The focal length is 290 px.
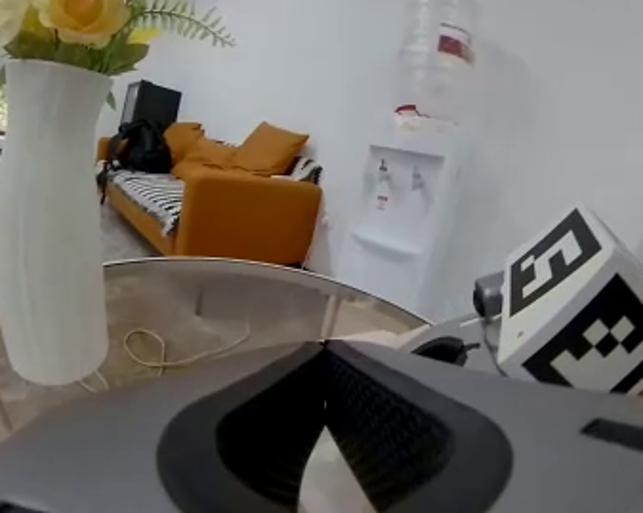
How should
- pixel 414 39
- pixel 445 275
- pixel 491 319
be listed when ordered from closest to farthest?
pixel 491 319 → pixel 414 39 → pixel 445 275

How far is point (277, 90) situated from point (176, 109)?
4.563 feet

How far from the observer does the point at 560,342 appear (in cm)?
9.5

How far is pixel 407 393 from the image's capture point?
0.074 m

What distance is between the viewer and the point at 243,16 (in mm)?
1614

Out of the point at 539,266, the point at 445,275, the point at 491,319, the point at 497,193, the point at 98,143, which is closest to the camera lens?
the point at 539,266

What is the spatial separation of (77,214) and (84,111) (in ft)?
0.242

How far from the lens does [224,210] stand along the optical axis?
3.325 feet

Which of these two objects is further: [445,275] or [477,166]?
[445,275]

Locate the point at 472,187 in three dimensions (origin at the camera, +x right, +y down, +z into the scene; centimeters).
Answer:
(57.1, -24.2, 99.1)

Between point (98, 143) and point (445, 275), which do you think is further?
point (98, 143)

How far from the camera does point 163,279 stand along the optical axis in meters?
0.432

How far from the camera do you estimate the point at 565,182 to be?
2.602ft

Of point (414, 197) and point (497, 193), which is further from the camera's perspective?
point (497, 193)

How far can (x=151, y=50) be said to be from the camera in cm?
223.7

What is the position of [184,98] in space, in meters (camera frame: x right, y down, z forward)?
(-1.257, -1.382, 2.182)

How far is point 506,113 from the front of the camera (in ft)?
2.816

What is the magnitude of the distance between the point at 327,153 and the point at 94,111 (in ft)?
4.234

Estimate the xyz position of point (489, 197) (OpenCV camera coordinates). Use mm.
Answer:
(621, -198, 960)

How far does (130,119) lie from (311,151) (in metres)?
1.840

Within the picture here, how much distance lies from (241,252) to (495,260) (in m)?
0.980

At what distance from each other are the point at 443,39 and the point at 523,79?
372 millimetres

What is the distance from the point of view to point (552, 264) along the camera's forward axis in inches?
4.47
